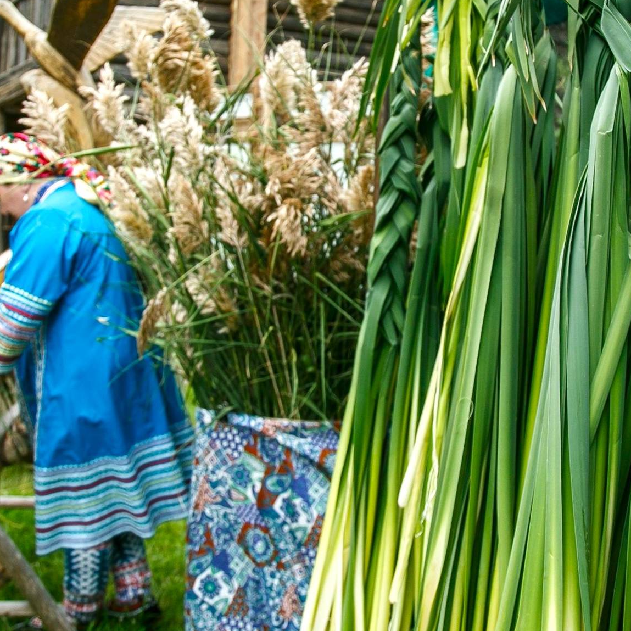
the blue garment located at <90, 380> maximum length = 107.2 centimeters
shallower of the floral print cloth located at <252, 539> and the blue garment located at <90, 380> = The floral print cloth
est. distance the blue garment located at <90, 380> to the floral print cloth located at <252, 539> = 103.3 centimeters
